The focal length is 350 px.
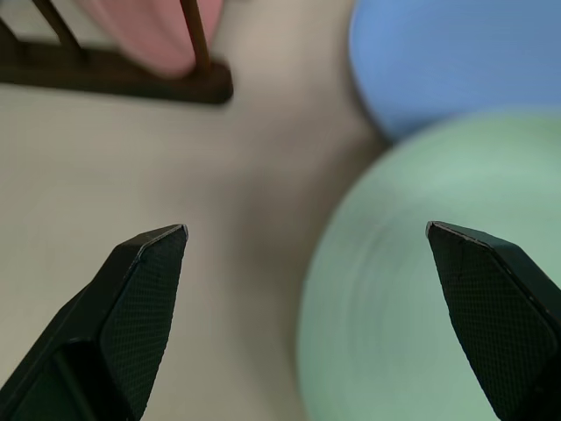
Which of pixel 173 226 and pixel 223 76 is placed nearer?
pixel 173 226

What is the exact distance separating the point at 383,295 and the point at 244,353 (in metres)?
0.077

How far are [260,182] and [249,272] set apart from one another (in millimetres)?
53

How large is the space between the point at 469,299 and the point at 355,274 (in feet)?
0.323

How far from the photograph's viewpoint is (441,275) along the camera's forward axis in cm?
9.6

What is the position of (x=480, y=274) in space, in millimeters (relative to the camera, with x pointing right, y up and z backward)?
(46, -14, -77)

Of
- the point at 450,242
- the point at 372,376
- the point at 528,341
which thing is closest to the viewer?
the point at 528,341

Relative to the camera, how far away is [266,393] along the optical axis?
0.552 ft

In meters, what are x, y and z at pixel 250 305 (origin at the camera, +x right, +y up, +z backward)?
(-0.013, -0.049, -0.180)

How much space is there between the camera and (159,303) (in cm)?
8.0

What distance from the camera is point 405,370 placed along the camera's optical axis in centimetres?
16.7

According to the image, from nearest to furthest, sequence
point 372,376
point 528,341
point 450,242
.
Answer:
point 528,341, point 450,242, point 372,376

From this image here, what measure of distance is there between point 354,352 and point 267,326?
0.045 meters

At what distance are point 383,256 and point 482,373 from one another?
10.7 centimetres

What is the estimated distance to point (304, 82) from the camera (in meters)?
0.223

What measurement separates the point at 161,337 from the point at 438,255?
0.076 m

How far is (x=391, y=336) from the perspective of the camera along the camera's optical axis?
0.173 m

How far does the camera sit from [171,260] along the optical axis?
0.090m

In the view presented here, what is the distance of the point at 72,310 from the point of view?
60mm

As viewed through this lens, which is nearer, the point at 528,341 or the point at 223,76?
the point at 528,341

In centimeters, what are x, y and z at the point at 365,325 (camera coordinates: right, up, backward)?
(4.6, -5.8, -17.5)

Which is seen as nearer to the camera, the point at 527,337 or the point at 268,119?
the point at 527,337

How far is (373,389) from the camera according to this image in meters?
0.167
